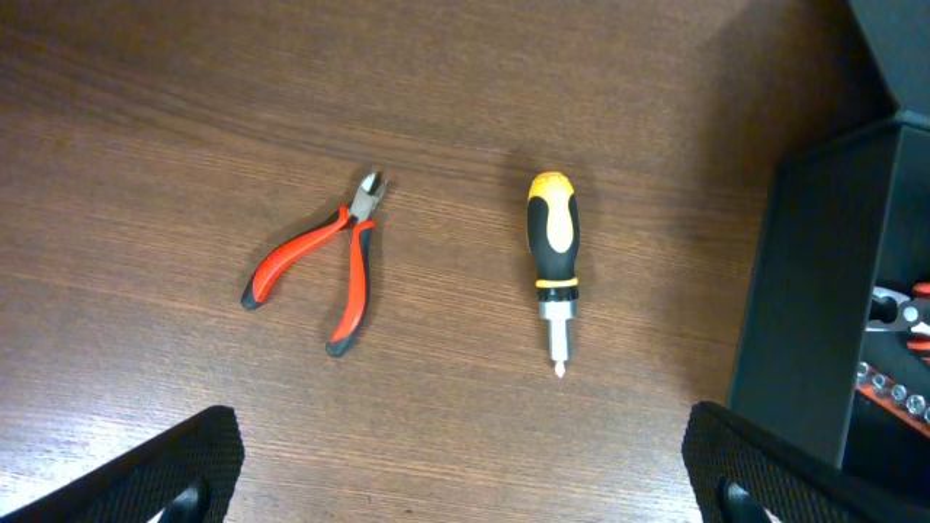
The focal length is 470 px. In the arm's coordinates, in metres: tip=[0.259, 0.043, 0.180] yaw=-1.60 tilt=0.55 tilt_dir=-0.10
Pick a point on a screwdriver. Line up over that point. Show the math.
Screwdriver: at (554, 237)
Spot straight below the gripper: (450, 347)
Gap right in the image ~ 0.057 m
Gap up in the image ~ 0.064 m
Image right, in the arm's axes = (cos(yaw), sin(yaw)) = (cos(-1.60), sin(-1.60)) = (-0.029, -1.000)
Image up, in the arm's axes = (-sin(yaw), cos(yaw)) = (1.000, -0.029)
Move = gap right * image right + gap up * image up = 0.057 * (-0.029, -1.000) + 0.064 * (1.000, -0.029) = (0.062, -0.059) m
Target = tip + move = (0.259, 0.043) + (0.062, -0.059) = (0.321, -0.016) m
Length of the move = sqrt(0.062**2 + (-0.059)**2) = 0.086 m
Lined up to begin with (within 0.02 m)? 0.086 >= 0.02, so no
